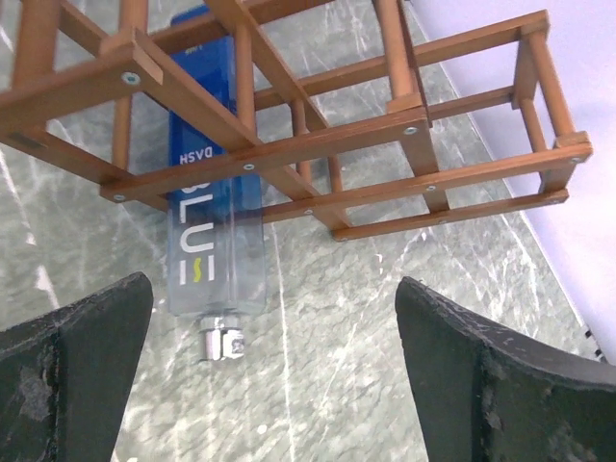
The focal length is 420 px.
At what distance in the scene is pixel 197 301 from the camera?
295 millimetres

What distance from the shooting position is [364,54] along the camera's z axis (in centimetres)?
58.8

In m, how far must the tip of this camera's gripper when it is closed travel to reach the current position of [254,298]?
0.173

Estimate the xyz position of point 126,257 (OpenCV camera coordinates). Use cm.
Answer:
(-16.4, 2.4, 36.7)

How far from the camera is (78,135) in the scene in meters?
0.382

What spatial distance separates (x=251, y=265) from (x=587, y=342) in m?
0.543

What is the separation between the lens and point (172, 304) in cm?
30.1

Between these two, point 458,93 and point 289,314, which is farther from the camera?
point 458,93

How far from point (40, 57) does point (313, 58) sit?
373 millimetres

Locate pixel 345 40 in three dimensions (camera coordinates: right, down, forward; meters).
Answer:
(0.051, -0.264, 0.581)

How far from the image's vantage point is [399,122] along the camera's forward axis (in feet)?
0.792

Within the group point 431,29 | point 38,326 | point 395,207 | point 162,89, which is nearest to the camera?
point 38,326

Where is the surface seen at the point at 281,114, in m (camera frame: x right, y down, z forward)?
(-0.032, -0.139, 0.494)

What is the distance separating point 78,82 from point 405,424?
1.393ft

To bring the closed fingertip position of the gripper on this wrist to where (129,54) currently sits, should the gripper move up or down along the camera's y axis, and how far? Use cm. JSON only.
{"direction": "up", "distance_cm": 9.3}

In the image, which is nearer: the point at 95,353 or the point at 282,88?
the point at 95,353

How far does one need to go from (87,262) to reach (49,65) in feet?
0.574

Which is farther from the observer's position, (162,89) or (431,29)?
(431,29)

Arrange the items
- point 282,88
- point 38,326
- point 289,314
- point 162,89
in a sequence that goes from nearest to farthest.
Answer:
point 38,326, point 162,89, point 282,88, point 289,314

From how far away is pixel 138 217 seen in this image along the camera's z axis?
0.383m

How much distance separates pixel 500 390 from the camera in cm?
7.8

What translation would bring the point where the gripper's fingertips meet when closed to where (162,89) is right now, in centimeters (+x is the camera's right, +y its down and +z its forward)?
(-5.9, -8.9, 5.4)

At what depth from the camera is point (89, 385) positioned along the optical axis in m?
0.100

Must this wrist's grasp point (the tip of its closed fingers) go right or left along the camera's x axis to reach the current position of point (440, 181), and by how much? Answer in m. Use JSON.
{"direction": "right", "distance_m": 0.117}

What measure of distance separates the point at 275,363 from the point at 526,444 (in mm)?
346

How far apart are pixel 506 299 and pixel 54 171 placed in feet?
1.801

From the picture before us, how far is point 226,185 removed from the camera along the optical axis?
0.313 metres
